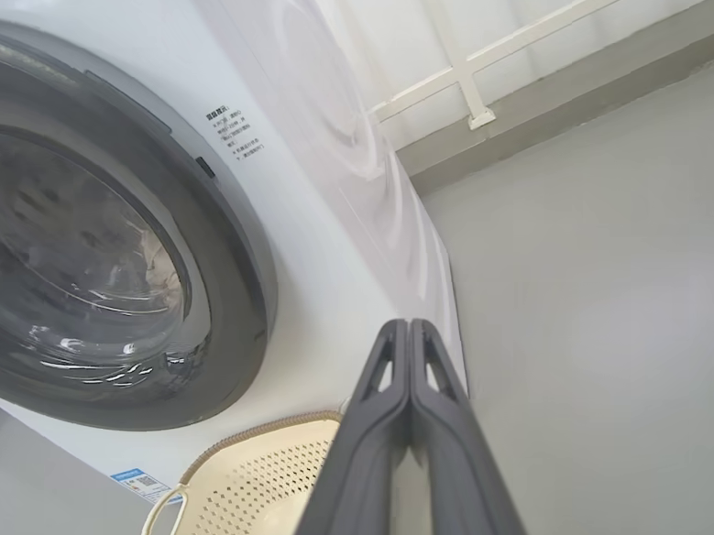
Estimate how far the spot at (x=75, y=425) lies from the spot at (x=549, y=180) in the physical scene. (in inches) 39.9
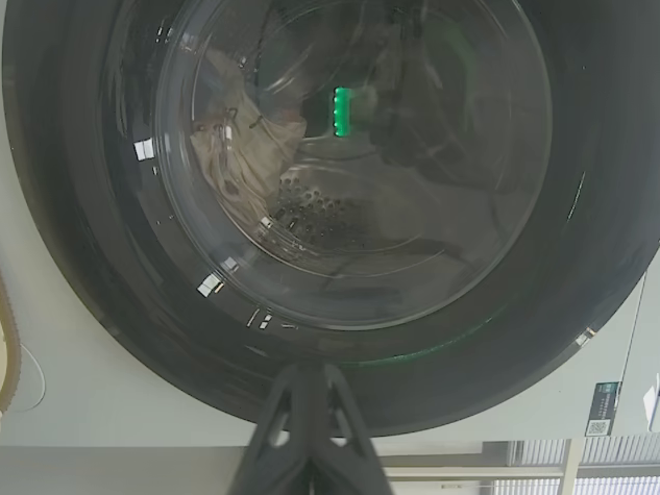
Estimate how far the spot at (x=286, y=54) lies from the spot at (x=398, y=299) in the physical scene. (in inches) 8.4
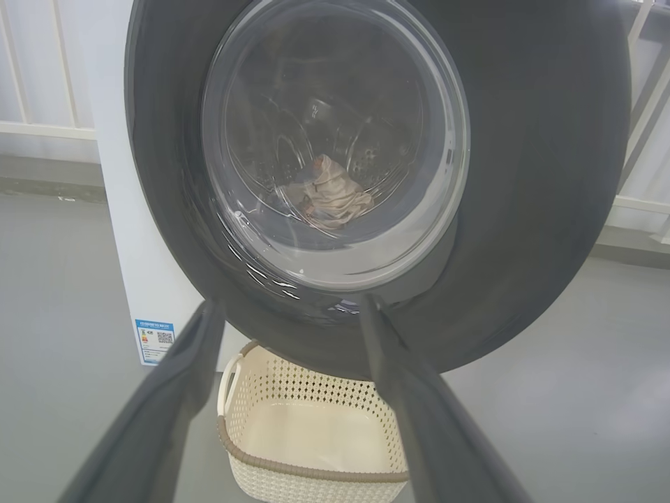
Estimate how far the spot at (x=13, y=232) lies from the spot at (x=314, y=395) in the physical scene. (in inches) 44.6
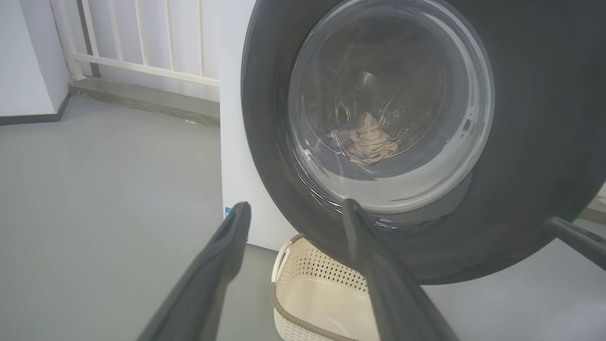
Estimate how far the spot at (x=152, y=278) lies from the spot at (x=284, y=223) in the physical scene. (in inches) 13.8
